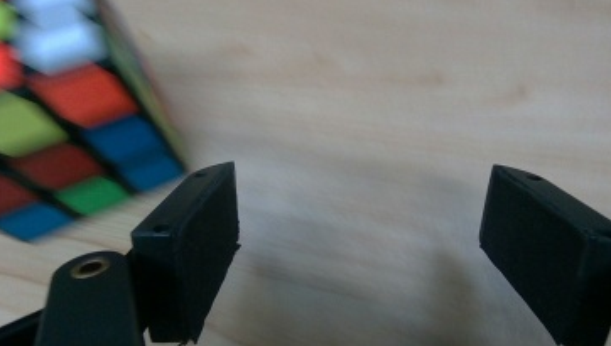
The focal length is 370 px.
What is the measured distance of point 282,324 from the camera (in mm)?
103

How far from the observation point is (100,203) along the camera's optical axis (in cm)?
12.0

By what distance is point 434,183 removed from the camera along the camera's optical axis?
4.79 inches

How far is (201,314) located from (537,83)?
0.479 ft

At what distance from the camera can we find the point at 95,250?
0.382 ft

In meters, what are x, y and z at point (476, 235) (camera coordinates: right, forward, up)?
(0.053, 0.112, -0.019)

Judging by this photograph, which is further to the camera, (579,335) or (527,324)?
(527,324)

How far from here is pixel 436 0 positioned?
0.169 metres

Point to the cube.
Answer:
[43,97]

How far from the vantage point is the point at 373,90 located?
0.144 meters

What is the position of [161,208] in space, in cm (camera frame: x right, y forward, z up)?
(-2.7, 7.0, -0.7)

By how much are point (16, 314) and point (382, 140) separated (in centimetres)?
12.3

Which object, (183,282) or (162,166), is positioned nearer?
(183,282)

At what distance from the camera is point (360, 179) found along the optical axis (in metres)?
0.124

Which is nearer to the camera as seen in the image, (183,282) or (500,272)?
(183,282)

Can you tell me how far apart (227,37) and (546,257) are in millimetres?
147

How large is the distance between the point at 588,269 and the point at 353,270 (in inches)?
2.36

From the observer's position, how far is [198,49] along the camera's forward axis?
0.162m
